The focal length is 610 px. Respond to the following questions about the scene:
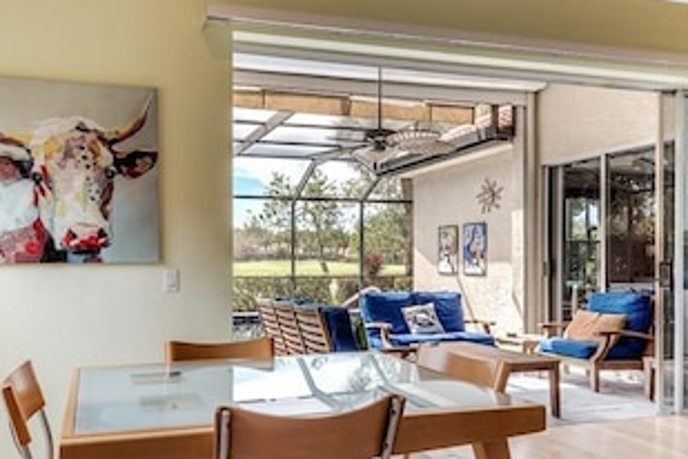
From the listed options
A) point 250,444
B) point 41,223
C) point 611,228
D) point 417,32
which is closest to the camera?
point 250,444

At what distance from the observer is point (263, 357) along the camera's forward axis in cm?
255

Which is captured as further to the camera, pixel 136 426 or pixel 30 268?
pixel 30 268

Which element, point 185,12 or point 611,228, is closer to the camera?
point 185,12

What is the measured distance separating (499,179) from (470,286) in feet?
4.94

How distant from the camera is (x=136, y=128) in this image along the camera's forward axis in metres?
3.02

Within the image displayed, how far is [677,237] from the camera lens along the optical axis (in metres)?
4.84

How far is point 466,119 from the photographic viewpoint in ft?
27.7

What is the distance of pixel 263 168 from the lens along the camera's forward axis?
8867 millimetres

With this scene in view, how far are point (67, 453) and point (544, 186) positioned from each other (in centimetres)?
719

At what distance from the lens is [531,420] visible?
69.3 inches

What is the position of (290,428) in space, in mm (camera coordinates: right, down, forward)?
(-126, 438, 1316)

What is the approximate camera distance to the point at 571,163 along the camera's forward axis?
7.41m

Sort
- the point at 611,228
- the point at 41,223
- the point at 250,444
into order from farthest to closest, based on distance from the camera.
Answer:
the point at 611,228, the point at 41,223, the point at 250,444

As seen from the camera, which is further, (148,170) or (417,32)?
(417,32)

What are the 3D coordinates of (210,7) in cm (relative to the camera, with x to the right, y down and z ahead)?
(-72, -115, 319)

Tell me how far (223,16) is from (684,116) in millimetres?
3378

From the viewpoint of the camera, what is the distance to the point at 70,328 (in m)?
2.88

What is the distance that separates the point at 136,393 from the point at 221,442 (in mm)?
598

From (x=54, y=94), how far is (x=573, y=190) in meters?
6.04

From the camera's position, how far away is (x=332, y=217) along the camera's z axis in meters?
9.30

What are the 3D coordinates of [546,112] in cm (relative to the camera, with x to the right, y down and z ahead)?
(223, -132, 765)

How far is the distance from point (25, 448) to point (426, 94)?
6372mm
